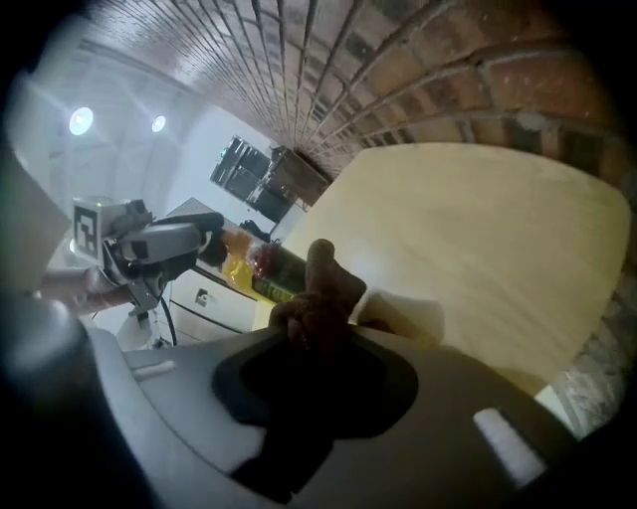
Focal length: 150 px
Of the two, the surface at (196, 280) and the surface at (436, 329), which one is farther back?
surface at (196, 280)

What's the distance to the surface at (197, 296) from the camera position, in m?
1.39

Which is at less depth: the bunched brown cloth at (321, 293) or the surface at (284, 176)?
bunched brown cloth at (321, 293)

Compared with the surface at (418, 265), is the surface at (238, 131) farther from the camera? (yes/no)
yes

From where this photo was taken, how far away is the surface at (186, 182), in m?
3.99

